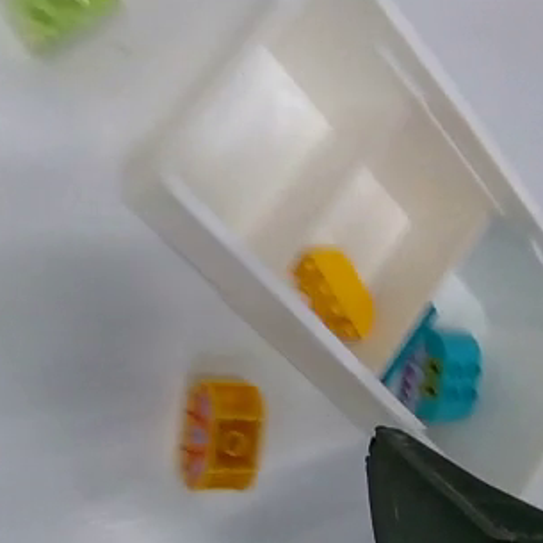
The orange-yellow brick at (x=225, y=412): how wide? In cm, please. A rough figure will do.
roughly 5 centimeters

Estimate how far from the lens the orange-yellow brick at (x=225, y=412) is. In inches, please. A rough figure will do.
Around 15 inches.

